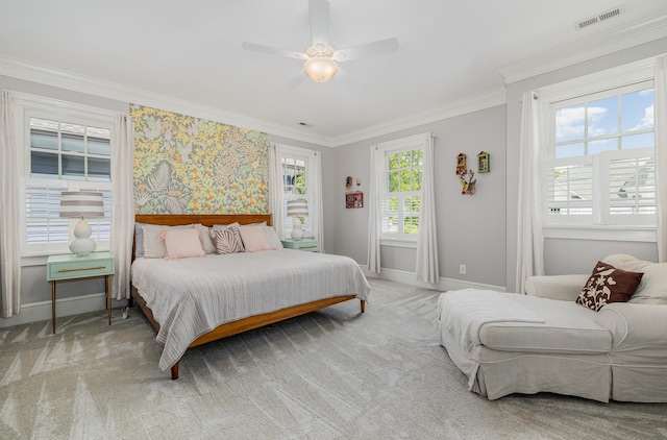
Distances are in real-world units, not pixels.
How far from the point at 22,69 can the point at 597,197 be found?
19.3 feet

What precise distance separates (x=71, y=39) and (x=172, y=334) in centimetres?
277

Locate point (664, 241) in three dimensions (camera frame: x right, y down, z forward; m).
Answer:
(2.64, 0.17, 2.37)

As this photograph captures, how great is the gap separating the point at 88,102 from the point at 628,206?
570cm

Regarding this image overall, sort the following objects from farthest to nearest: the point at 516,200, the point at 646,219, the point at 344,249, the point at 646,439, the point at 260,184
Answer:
the point at 344,249, the point at 260,184, the point at 516,200, the point at 646,219, the point at 646,439

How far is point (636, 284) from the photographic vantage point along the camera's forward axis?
204cm

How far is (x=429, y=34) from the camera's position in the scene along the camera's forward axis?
2.60 m

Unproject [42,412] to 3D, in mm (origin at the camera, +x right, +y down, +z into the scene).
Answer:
(-1653, 1091, 1683)

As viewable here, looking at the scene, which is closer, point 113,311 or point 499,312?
point 499,312

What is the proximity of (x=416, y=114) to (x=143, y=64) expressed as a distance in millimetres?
3607

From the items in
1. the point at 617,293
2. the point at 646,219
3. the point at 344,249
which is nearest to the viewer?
the point at 617,293

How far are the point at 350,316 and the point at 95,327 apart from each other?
2.60 metres

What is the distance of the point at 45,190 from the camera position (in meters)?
3.23

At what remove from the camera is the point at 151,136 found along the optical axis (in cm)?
388

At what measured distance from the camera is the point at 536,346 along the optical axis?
179 cm

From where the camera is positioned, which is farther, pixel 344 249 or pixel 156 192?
pixel 344 249

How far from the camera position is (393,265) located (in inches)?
201

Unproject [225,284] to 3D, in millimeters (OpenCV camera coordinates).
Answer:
(-835, 496, 2295)

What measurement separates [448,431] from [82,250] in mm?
3612

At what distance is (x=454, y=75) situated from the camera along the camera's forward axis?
338 cm

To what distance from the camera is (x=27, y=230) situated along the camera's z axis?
3.14 metres

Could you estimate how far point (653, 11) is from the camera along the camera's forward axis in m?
2.32

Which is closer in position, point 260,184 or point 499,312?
point 499,312
